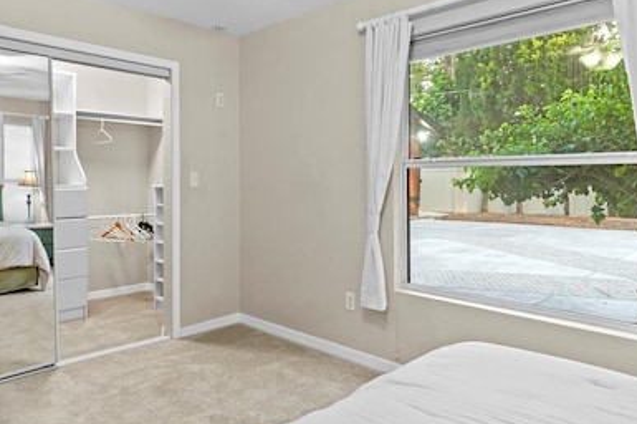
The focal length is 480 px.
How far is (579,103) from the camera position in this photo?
2.56m

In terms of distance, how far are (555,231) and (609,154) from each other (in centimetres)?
45

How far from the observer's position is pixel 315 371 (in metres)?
3.14

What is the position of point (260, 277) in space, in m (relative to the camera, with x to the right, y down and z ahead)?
(-0.49, 0.53, 3.94)

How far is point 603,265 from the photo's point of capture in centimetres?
261

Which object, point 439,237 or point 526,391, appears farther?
point 439,237

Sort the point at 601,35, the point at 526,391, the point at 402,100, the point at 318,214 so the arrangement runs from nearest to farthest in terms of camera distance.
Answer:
the point at 526,391
the point at 601,35
the point at 402,100
the point at 318,214

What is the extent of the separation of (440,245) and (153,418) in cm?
191

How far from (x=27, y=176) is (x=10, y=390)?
128 centimetres

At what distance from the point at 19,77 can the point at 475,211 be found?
2882 mm

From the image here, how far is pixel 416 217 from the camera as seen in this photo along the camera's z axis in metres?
3.16

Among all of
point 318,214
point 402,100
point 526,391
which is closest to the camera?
point 526,391

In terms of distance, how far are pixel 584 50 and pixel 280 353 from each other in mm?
2499

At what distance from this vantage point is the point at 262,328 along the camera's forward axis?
3914 millimetres

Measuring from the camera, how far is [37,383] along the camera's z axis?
8.92 ft

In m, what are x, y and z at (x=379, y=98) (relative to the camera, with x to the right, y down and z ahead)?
(0.36, -0.70, 3.05)

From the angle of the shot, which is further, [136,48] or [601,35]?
[136,48]

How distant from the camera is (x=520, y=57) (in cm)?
273

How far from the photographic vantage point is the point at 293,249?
369 centimetres

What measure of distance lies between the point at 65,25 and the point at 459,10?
2.42 meters

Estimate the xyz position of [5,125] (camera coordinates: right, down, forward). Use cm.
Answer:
(-194, -54, 270)

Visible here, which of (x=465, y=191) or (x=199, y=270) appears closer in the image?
(x=465, y=191)

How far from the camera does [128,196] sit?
4918 mm
